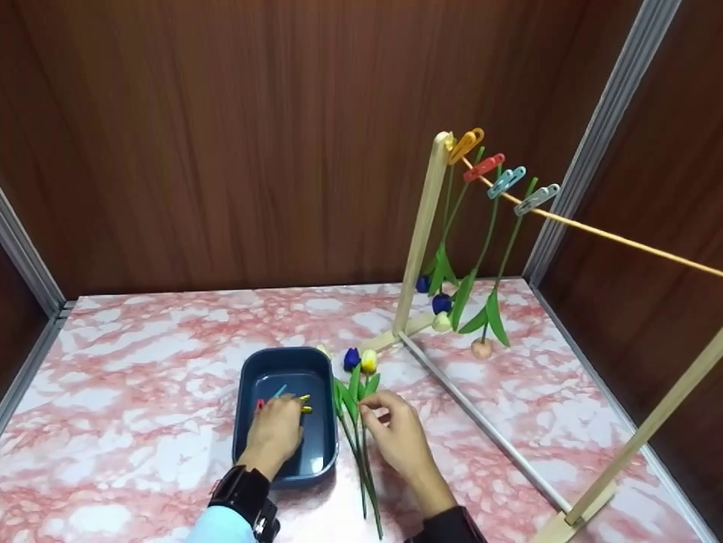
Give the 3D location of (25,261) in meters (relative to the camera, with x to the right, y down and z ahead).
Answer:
(-0.710, -0.020, 0.799)

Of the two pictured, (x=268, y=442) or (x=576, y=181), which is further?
(x=576, y=181)

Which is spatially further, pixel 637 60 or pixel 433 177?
pixel 637 60

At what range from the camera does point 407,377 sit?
2.610ft

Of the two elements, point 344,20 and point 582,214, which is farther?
point 582,214

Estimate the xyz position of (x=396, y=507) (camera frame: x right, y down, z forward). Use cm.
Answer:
(5.3, 36.3, 61.2)

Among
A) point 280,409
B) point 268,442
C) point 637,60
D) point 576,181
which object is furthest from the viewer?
point 576,181

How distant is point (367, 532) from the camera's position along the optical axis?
58.0cm

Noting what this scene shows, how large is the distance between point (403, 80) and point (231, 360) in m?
0.628

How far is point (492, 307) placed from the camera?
614 mm

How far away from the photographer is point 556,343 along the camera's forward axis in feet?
2.963

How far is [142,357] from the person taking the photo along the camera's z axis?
784 millimetres

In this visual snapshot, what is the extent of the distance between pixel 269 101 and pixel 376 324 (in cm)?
50.5

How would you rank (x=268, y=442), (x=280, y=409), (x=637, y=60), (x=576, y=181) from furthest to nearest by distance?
(x=576, y=181)
(x=637, y=60)
(x=280, y=409)
(x=268, y=442)

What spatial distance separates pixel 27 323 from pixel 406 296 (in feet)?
2.732

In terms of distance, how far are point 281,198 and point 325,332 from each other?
0.307 meters

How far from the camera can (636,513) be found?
64.1cm

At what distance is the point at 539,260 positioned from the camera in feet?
3.483

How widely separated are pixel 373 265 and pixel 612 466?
627 mm

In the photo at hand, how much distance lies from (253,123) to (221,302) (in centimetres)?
41.6

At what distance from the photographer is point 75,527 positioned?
21.64 inches

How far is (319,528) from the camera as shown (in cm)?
57.7

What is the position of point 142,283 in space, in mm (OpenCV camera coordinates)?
(-525, 30, 921)
